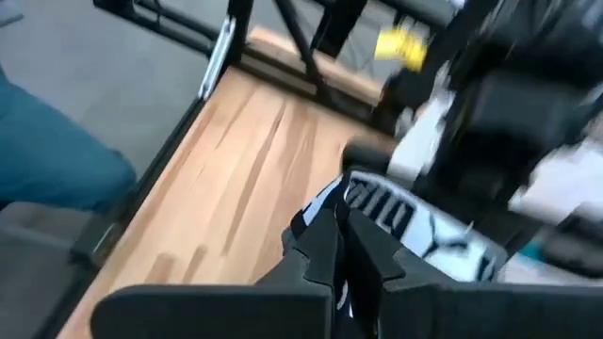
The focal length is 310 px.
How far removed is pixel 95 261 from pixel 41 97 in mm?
1397

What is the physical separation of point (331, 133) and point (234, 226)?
298mm

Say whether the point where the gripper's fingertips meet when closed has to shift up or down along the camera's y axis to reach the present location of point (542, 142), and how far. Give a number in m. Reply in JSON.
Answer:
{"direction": "up", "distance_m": 0.034}

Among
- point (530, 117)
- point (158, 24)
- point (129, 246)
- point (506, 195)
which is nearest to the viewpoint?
point (530, 117)

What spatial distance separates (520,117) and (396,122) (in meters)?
0.538

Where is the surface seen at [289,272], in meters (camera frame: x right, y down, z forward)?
(-0.003, 0.021, 0.063)

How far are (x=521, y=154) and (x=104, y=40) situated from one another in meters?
1.984

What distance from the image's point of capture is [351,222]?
9.1 centimetres

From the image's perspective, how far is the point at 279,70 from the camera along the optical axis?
680 mm

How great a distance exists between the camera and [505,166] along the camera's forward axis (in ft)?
0.623

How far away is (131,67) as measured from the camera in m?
1.576

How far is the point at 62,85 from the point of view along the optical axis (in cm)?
138.7

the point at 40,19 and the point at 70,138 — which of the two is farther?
the point at 40,19

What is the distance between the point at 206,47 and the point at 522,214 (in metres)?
0.633

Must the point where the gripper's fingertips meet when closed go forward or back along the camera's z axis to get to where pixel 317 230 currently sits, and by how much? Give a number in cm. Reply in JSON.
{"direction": "back", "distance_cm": 2.3}

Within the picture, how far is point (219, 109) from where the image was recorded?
582 millimetres

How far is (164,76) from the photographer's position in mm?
1614

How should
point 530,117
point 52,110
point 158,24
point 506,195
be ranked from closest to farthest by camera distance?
1. point 530,117
2. point 506,195
3. point 158,24
4. point 52,110

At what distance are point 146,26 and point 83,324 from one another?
1.787ft

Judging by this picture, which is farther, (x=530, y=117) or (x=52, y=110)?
(x=52, y=110)

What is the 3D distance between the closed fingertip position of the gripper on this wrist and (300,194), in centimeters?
44.1

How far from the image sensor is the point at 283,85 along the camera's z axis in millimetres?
670

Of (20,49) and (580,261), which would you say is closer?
(580,261)

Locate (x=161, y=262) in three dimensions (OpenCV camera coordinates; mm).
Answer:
(-197, 124, 412)

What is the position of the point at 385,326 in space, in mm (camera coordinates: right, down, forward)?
(15, 29, 57)

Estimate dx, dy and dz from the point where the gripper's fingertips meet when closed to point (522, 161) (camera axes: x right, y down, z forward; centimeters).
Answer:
(11.9, -2.4, 7.2)

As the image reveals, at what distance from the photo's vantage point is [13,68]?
134.5 cm
